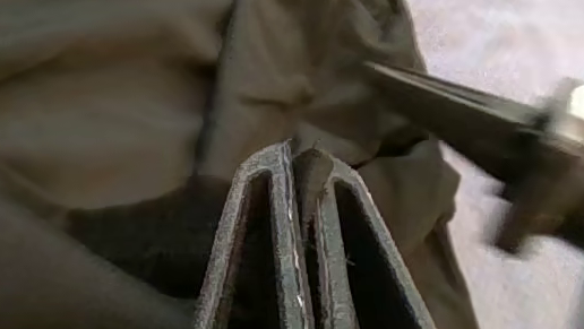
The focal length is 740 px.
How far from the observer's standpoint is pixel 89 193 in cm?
26.4

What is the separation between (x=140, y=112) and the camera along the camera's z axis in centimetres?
29.0

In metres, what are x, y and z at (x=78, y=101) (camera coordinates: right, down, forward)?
(-0.082, -0.024, 0.275)

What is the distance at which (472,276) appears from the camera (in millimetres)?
407

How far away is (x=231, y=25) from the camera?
32.4cm

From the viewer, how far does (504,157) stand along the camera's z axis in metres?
0.277

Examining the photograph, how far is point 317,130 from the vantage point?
0.340 m

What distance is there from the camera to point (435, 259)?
1.248ft

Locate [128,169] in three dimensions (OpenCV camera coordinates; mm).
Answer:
(-63, 2, 276)

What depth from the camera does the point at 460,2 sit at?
1.550ft

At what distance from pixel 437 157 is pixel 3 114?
20.4cm

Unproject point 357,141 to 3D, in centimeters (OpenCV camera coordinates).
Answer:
(2.8, -1.0, 34.2)

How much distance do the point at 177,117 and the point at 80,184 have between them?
0.181ft

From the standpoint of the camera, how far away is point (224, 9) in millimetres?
329
